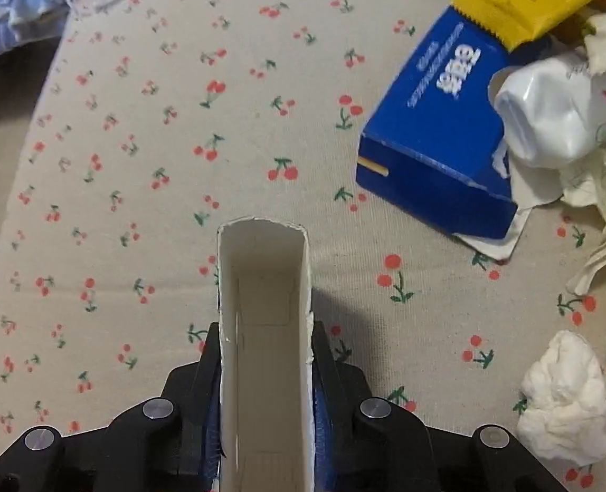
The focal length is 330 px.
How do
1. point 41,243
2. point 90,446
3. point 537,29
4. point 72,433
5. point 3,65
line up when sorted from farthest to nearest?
point 3,65 → point 41,243 → point 72,433 → point 537,29 → point 90,446

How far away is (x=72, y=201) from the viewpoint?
0.611 ft

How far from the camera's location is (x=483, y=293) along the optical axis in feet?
0.40

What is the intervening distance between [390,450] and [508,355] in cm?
7.6

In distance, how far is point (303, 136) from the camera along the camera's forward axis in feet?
0.51

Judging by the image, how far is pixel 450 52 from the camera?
0.12m

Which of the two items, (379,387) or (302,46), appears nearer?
(379,387)

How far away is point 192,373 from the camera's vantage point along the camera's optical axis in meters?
0.09

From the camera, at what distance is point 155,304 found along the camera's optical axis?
156 mm

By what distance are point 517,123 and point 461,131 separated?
0.070 ft

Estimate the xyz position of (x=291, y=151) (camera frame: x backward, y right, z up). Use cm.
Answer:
(-15.6, -0.5, 4.2)

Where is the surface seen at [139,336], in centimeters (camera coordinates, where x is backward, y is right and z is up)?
(-15.5, -7.5, -4.4)

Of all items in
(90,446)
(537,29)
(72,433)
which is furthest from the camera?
(72,433)

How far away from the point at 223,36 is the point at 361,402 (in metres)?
0.20

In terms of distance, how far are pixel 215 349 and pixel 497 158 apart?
110 millimetres

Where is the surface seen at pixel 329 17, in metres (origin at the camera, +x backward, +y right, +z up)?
(-0.169, 0.017, 0.123)

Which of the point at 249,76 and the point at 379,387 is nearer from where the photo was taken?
the point at 379,387

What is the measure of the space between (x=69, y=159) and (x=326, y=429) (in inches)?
8.67

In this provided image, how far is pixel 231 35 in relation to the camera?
0.601 ft

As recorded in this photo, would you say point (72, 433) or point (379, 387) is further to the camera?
point (72, 433)

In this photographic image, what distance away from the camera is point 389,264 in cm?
13.5

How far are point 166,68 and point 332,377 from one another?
7.67 inches

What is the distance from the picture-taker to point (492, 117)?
113 mm
